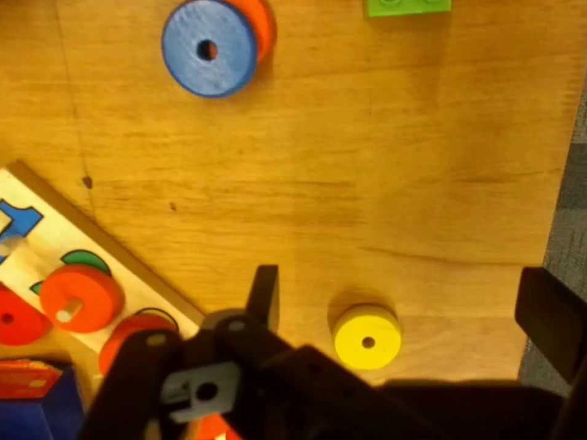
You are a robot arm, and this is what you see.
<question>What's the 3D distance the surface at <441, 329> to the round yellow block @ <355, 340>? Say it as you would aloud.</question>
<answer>five centimetres</answer>
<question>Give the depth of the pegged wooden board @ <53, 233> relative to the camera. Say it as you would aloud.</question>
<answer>twenty-two centimetres</answer>
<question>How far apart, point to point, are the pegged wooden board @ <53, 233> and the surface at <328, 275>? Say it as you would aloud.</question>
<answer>fourteen centimetres</answer>
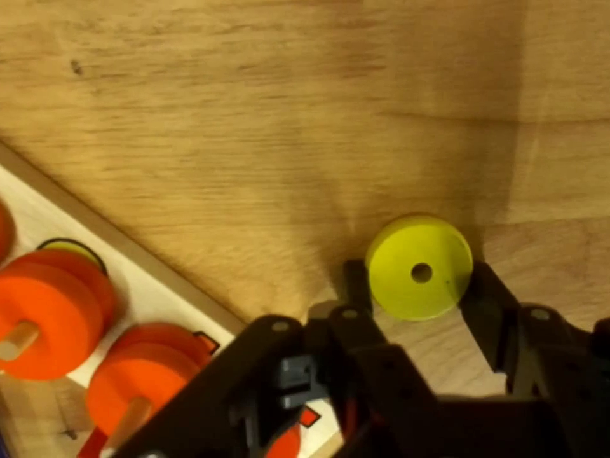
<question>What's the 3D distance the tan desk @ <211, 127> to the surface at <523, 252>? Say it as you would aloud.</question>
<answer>twelve centimetres</answer>
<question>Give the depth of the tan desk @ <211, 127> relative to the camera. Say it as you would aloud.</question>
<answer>fifteen centimetres</answer>
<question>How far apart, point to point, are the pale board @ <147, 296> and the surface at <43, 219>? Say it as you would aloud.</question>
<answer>four centimetres</answer>
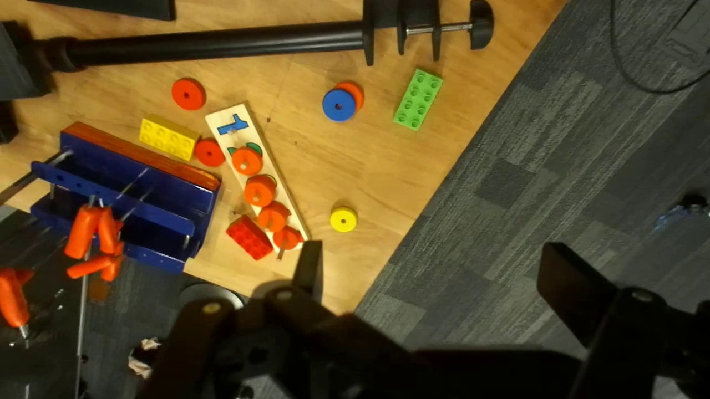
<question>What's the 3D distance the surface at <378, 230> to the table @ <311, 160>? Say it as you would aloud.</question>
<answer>fourteen centimetres</answer>
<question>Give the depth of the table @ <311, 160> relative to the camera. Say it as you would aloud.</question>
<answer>fifty-two centimetres</answer>
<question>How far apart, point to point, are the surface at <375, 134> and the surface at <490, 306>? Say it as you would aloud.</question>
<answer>one hundred fifty-four centimetres</answer>
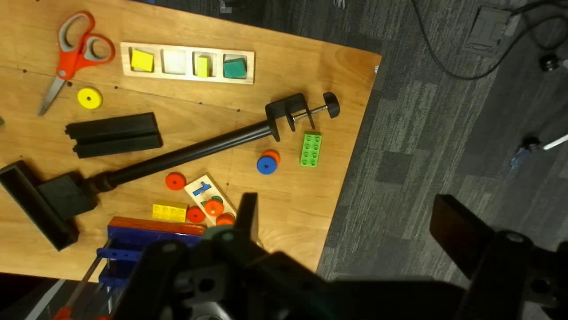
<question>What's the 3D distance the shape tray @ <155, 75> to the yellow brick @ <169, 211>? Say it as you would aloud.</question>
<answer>twenty-six centimetres</answer>
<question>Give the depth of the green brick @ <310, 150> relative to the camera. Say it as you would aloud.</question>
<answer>sixty centimetres</answer>
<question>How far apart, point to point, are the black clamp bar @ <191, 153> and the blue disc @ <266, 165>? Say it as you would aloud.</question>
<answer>fourteen centimetres</answer>
